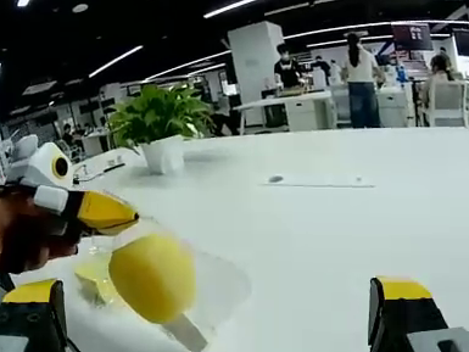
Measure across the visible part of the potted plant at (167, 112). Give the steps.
Actual size ≈ 27.3 cm
Endpoints: (141, 146), (188, 87)
Apparent size = √((188 − 141)² + (146 − 87)²) = 75 px
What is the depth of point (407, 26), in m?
2.088
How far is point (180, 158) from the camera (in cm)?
95.0
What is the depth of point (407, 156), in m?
0.580
